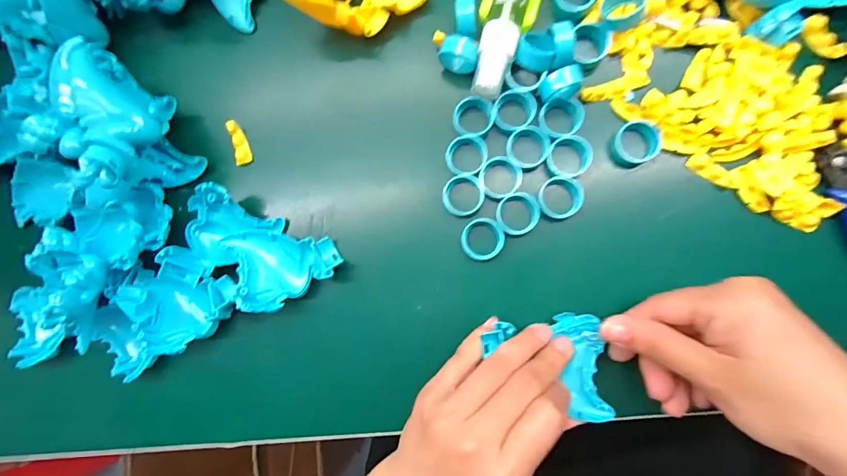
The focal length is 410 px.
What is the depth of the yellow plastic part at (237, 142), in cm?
28.9
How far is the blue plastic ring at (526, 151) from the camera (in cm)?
26.2
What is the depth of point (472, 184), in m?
0.259
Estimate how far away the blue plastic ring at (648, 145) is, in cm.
25.3
